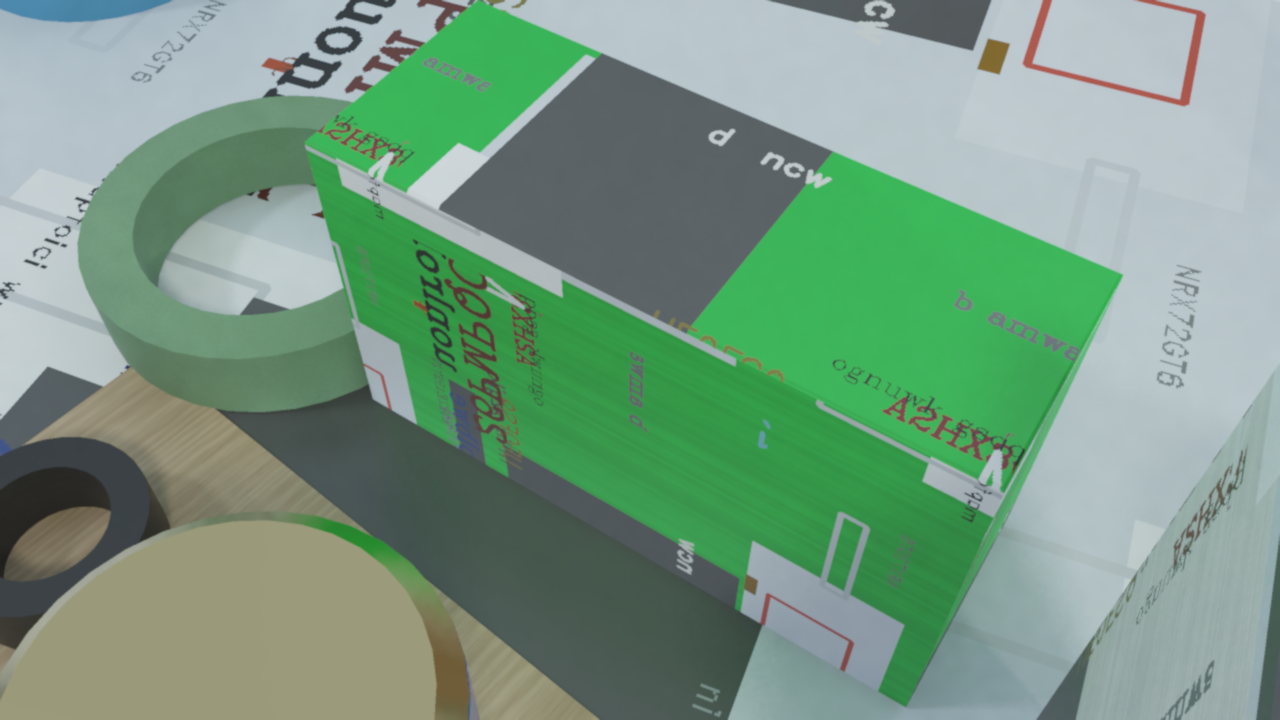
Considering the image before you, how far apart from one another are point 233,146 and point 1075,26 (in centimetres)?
30.3

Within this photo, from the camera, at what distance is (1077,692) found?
223 mm

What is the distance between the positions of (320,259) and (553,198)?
145 millimetres

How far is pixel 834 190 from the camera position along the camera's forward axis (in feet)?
0.863

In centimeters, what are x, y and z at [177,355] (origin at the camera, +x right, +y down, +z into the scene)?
(-12.3, -0.1, 32.6)

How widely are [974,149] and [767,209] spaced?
7.18 inches

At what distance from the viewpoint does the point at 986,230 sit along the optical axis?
0.841 ft

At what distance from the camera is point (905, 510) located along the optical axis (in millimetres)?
238

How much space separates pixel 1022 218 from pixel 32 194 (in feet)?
1.045

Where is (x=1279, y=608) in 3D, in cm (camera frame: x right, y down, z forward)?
(6.7, 2.6, 12.9)

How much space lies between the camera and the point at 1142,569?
0.669 feet

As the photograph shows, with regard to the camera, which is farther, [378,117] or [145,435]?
[145,435]

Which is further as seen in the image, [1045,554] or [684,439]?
[1045,554]

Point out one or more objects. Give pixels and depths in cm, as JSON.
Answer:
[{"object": "box", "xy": [702, 331], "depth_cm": 23.9}]

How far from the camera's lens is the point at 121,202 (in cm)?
35.9

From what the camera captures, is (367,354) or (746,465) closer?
(746,465)

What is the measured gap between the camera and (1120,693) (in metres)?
0.188

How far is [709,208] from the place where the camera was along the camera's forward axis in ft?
0.851
